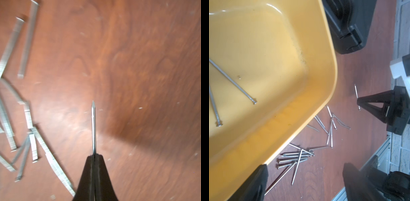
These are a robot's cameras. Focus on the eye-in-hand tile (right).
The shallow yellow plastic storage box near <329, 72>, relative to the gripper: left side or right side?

Right.

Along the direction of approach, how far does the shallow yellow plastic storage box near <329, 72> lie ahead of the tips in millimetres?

120 millimetres.

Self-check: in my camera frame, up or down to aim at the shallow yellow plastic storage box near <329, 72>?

Up.

